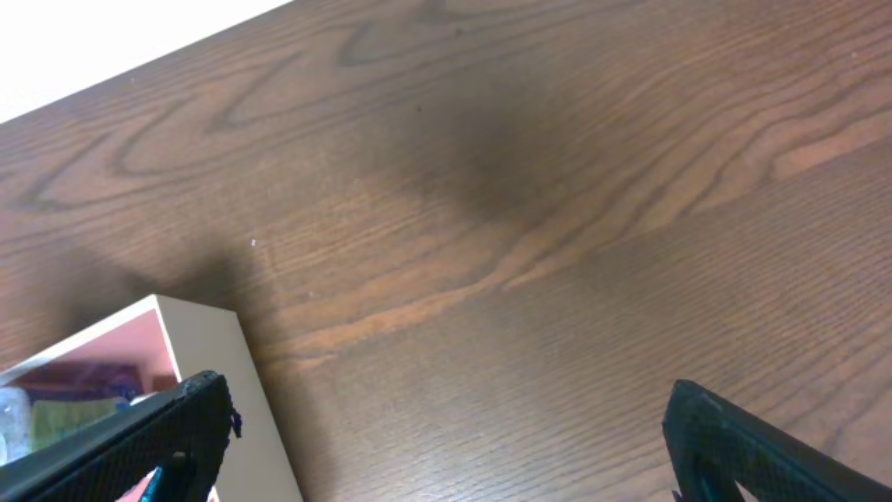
Query: Do I correct left or right to get aligned with the box at pixel (169, 336)? Reply in plain English.
Result: Confirmed: left.
Query: Would the gripper still be short of the box at pixel (169, 336) after advancing 6.9 centimeters in the direction it points? Yes or no?
Result: Yes
